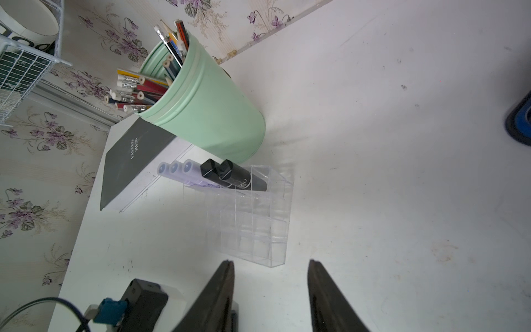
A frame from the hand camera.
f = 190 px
Operator: If the gripper were to line up with the organizer at column 244, row 226, would it shift left or right?
Robot: Measured against the claw, the organizer at column 244, row 226 lies left.
Operator: Say whether the mint-green cup is left of the gripper.
Robot: Yep
Operator: How far forward of the tool tip is the mint-green cup, along the tool axis?
Robot: The approach-axis offset between the TCP and the mint-green cup is 6.1in.
Operator: fingertips to the organizer at column 244, row 226, forward component along the gripper's axis only?
Robot: For the fingertips to be even with the organizer at column 244, row 226, the arm must advance 5.6in.
